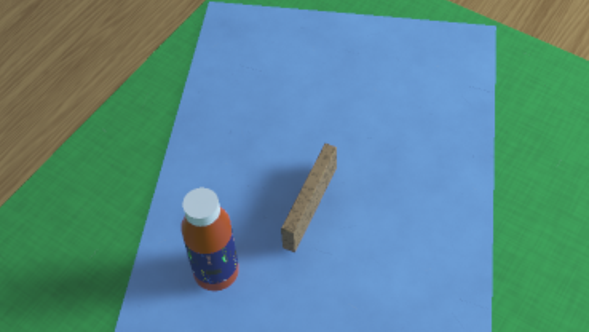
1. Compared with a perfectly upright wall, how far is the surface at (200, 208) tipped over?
89 deg.
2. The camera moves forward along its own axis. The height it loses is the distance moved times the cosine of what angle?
34 deg.
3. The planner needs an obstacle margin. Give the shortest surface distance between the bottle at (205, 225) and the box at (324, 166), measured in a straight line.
45 mm.
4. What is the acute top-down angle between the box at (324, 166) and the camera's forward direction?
27 deg.
